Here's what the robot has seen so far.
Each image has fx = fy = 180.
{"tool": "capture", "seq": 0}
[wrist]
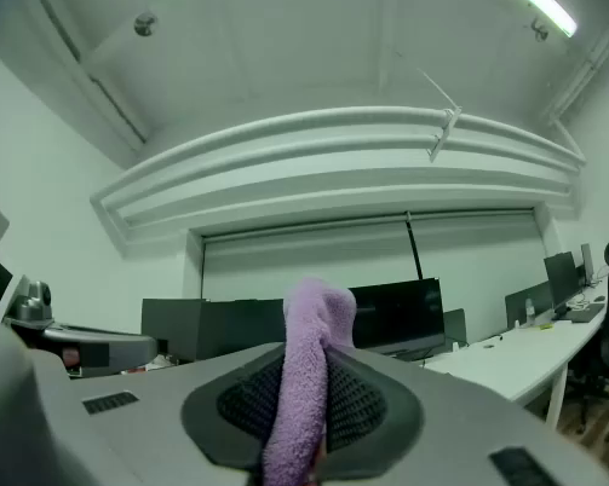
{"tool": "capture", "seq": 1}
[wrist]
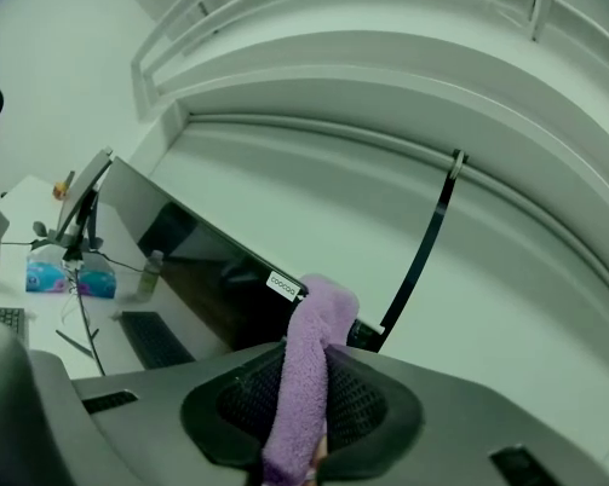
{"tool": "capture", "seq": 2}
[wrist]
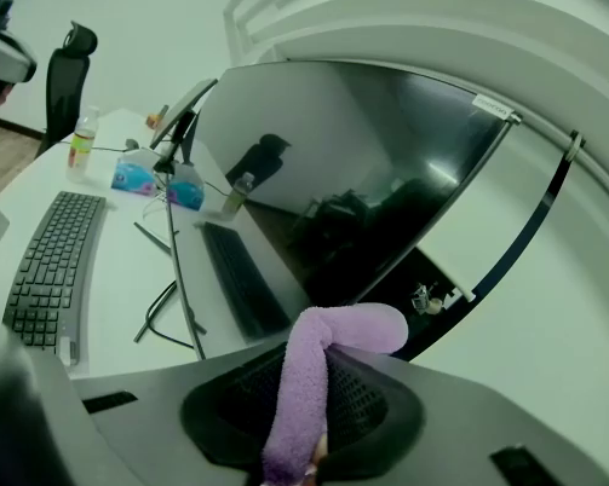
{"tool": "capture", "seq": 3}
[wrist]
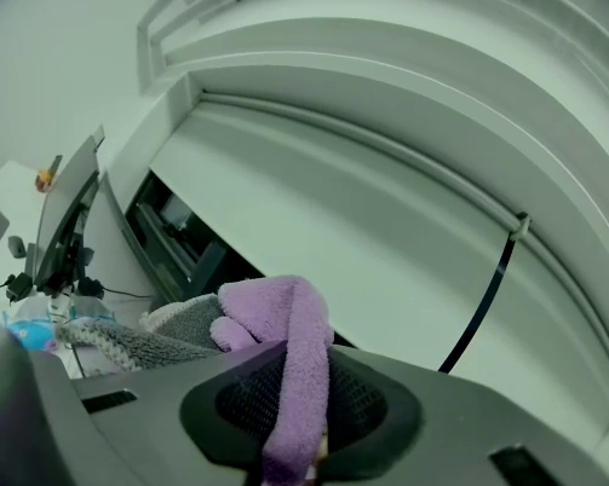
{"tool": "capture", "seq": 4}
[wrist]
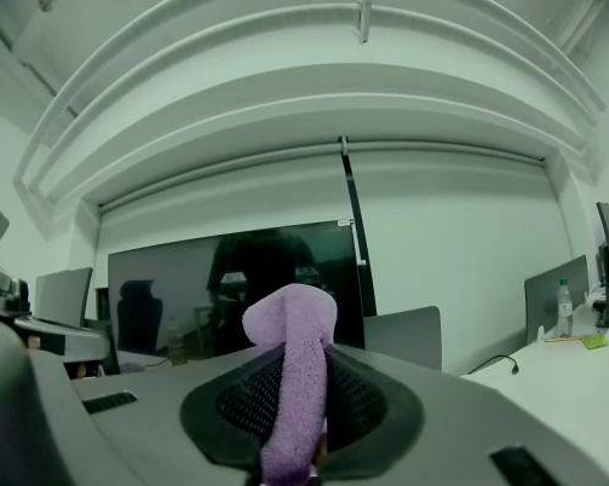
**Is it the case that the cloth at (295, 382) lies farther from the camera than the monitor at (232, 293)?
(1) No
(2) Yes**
1

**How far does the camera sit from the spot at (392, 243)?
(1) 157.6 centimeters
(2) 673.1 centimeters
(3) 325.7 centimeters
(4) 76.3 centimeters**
4

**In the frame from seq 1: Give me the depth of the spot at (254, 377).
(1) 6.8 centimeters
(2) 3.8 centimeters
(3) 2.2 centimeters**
1

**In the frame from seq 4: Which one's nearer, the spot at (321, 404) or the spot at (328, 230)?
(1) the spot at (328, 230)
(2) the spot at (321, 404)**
2

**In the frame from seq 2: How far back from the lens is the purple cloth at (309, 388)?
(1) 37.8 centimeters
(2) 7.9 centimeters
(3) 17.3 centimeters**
2

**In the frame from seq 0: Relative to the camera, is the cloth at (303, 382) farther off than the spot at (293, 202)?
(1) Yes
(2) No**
2

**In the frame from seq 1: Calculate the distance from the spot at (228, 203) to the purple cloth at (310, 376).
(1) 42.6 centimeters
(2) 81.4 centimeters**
2

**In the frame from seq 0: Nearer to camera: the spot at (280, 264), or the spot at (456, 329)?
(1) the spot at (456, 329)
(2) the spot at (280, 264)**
1

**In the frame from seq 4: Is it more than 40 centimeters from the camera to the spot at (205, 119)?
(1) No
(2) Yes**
2

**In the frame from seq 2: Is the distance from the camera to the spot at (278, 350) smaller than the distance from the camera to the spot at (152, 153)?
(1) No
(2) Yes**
2

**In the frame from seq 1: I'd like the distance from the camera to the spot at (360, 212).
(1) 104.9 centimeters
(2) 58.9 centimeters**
2

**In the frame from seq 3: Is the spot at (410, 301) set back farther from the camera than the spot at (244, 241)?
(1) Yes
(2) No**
2

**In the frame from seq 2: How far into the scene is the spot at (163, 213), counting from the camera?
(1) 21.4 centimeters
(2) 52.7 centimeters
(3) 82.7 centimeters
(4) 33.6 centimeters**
2

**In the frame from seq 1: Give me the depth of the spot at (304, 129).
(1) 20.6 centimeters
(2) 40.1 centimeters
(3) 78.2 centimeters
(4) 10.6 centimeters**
3

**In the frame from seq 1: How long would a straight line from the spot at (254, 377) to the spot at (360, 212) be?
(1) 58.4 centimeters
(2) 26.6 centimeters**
1

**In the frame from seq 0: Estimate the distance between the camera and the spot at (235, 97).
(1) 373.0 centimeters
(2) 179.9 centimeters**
2

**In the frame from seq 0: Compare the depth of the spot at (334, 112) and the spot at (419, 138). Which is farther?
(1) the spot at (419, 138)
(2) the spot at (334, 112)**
1

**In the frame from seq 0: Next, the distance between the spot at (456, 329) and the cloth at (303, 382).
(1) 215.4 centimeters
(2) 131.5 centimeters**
2

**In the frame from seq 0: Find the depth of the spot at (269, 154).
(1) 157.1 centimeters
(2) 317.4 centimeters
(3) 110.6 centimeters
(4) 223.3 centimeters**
3

